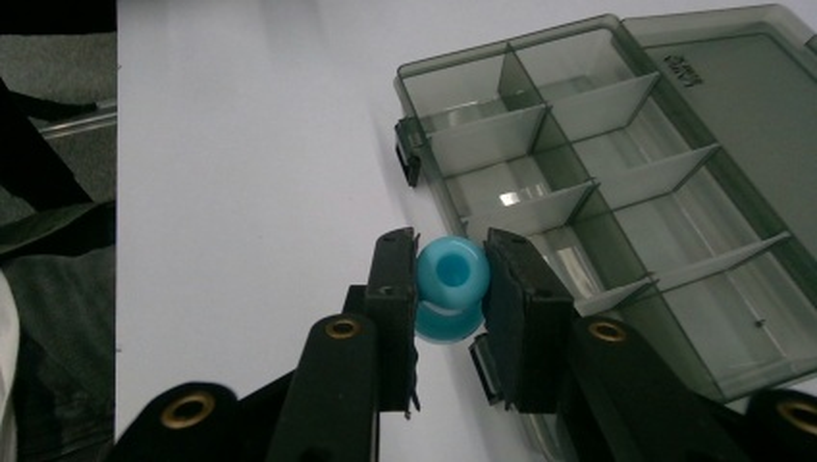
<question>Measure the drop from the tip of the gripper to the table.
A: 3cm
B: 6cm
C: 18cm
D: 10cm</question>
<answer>D</answer>
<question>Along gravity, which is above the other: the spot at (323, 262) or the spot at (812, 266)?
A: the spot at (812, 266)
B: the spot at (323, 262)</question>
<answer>A</answer>
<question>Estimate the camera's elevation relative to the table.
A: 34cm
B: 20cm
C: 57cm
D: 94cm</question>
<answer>B</answer>
